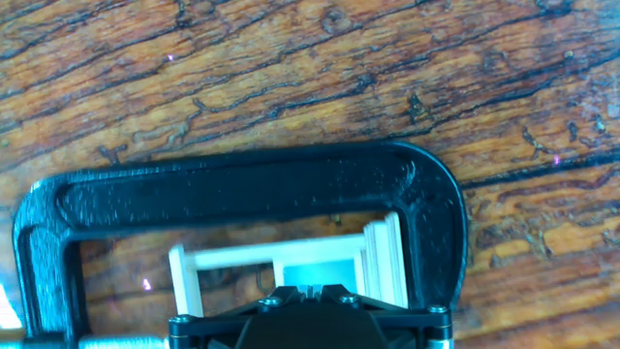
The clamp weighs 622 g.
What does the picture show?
A black C-shaped clamp lies around a white frame-like object on a weathered wooden surface, with a dark gripper at the bottom edge.

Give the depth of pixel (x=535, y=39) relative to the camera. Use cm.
27.2

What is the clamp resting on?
The clamp is resting on a brown wooden surface with dark cracks.

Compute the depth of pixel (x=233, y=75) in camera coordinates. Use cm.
28.2

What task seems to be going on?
The gripper seems to be reaching toward the clamp and the white object, perhaps to pick one up.

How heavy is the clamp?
The clamp weighs 622 g.

